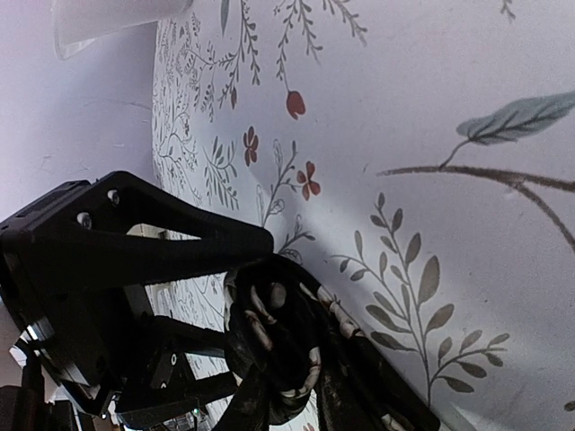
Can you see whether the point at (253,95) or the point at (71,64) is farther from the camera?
the point at (71,64)
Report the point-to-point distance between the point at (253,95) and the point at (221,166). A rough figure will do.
roughly 55 millimetres
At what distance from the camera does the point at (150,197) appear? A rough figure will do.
roughly 113 millimetres
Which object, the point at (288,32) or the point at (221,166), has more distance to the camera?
the point at (221,166)
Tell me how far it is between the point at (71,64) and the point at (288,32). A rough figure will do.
roughly 508 millimetres
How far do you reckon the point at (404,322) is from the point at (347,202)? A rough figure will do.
roughly 35 millimetres
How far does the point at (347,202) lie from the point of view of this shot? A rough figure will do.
roughly 82 millimetres
